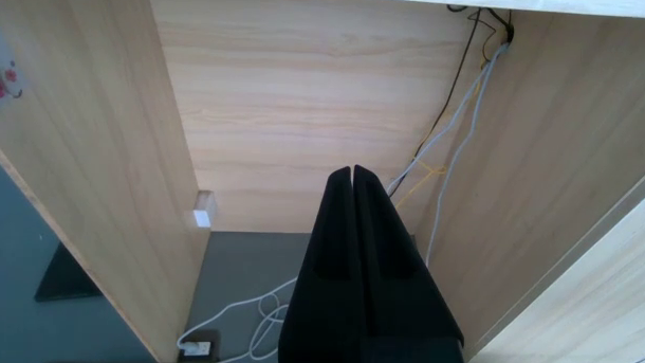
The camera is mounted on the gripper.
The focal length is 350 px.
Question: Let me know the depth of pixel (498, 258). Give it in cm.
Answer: I'd say 72.9 centimetres.

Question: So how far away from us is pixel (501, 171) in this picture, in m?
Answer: That's 0.734 metres.

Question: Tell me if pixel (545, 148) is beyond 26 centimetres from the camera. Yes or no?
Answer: Yes.

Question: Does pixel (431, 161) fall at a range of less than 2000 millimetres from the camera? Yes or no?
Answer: Yes.

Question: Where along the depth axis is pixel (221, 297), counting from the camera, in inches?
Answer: It's about 40.9 inches away.

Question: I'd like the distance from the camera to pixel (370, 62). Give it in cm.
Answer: It's 81.5 centimetres away.

